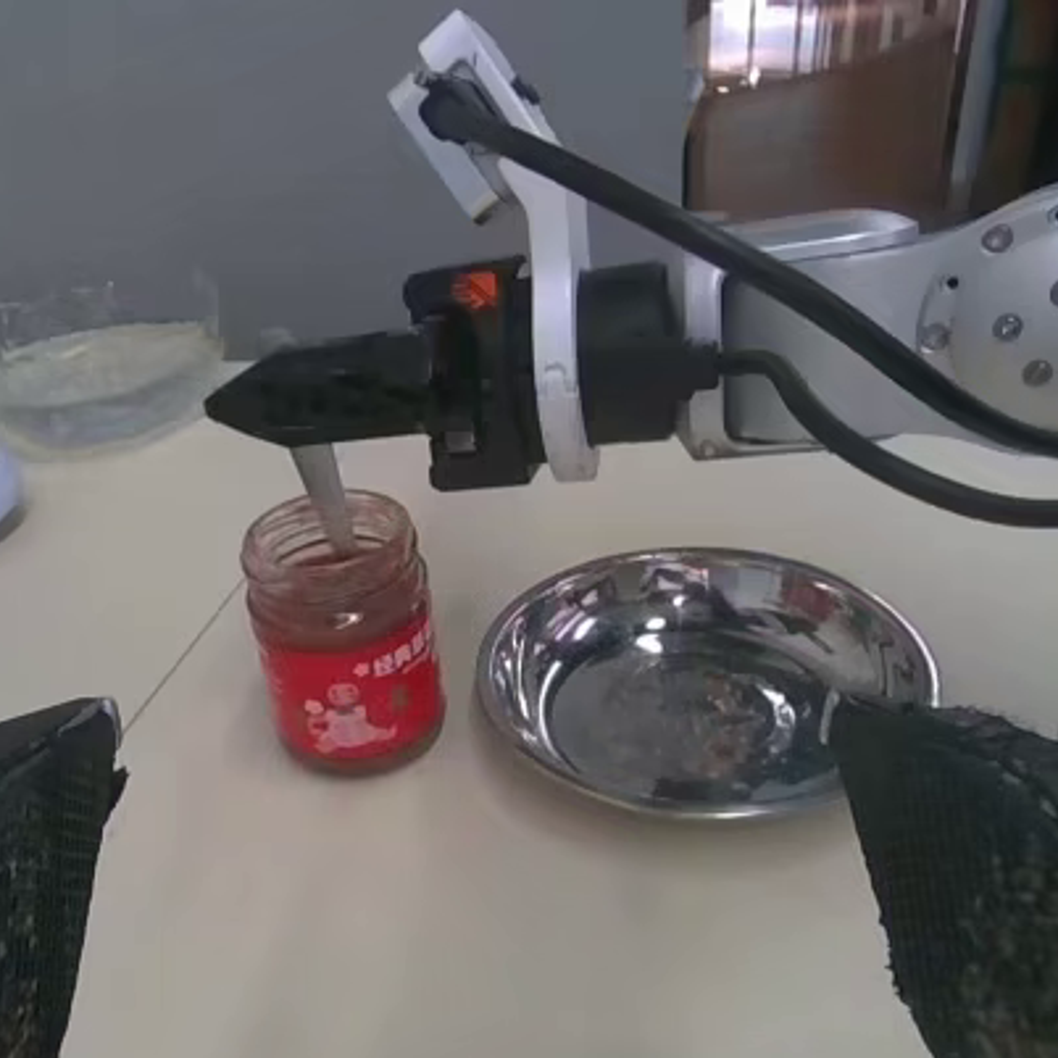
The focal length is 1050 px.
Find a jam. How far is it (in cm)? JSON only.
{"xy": [343, 643], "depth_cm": 29.9}
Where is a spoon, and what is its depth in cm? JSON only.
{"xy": [319, 488], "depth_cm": 30.3}
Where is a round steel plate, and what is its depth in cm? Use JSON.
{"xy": [711, 675], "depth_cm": 34.4}
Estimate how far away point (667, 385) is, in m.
0.250
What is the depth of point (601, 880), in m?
0.293
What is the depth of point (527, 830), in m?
0.312
